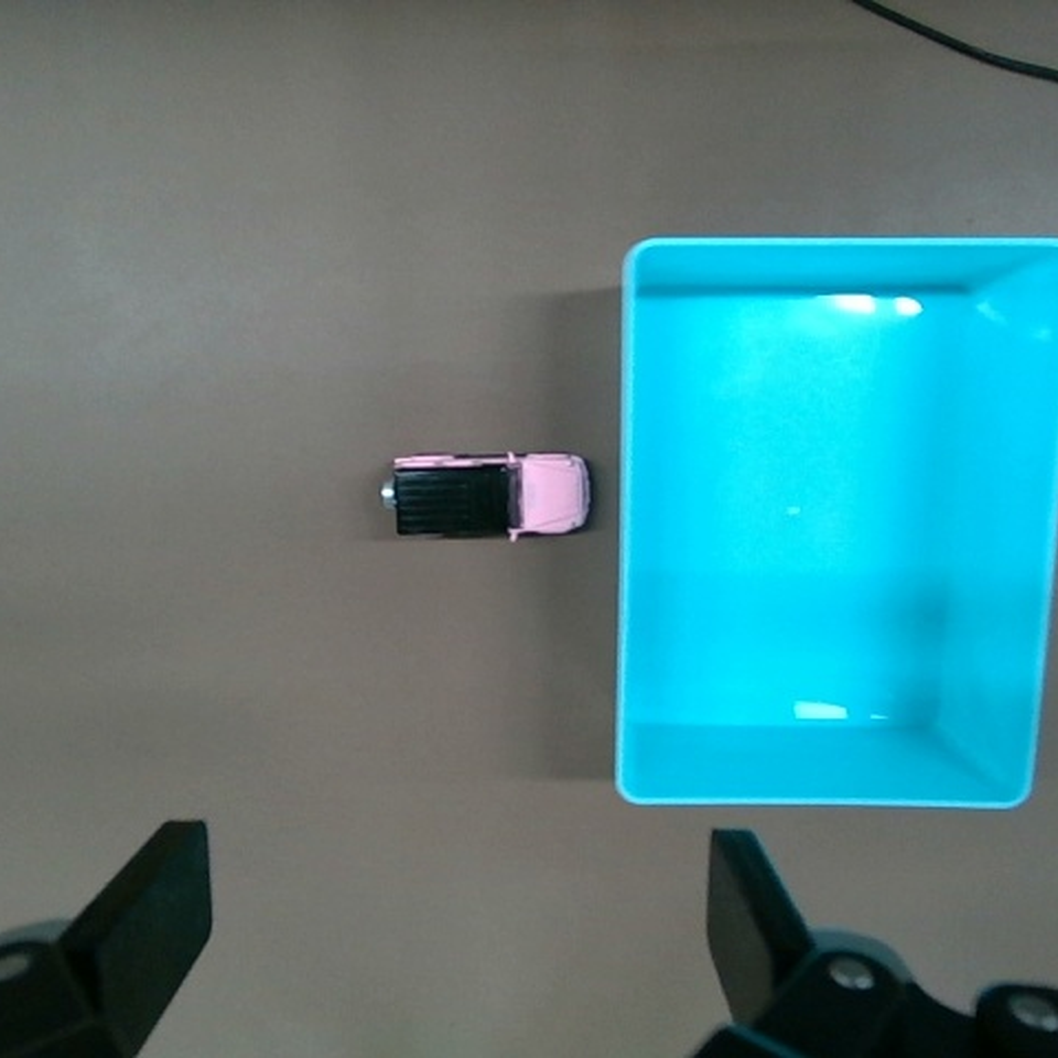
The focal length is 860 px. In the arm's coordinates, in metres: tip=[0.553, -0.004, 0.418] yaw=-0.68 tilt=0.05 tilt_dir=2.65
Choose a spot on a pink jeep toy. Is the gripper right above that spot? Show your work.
Pink jeep toy: at (486, 497)
Spot straight below the gripper: (531, 542)
Offset right in the picture ≈ -0.027 m
Offset up in the picture ≈ 0.035 m
Picture right, in the arm's axes = (cos(yaw), sin(yaw)) = (cos(-0.68), sin(-0.68)) = (0.778, -0.629)
Picture up, in the arm's axes = (-sin(yaw), cos(yaw)) = (0.629, 0.778)
Move = offset right × picture right + offset up × picture up = -0.027 × (0.778, -0.629) + 0.035 × (0.629, 0.778) = (0.001, 0.044) m
Target = tip + move = (0.553, -0.004) + (0.001, 0.044) = (0.554, 0.040) m
Distance to move = √(0.001² + 0.044²) = 0.044 m
Lined up (within 0.02 m)? 0.044 ≥ 0.02, so no
